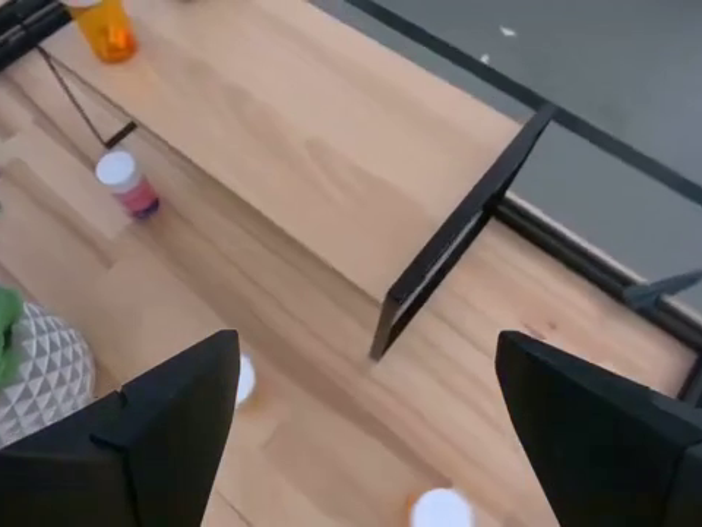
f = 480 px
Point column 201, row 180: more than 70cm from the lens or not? no
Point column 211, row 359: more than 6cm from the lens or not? yes
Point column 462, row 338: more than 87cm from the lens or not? no
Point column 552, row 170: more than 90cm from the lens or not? yes
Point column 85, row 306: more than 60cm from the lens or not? no
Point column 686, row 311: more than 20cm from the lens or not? yes
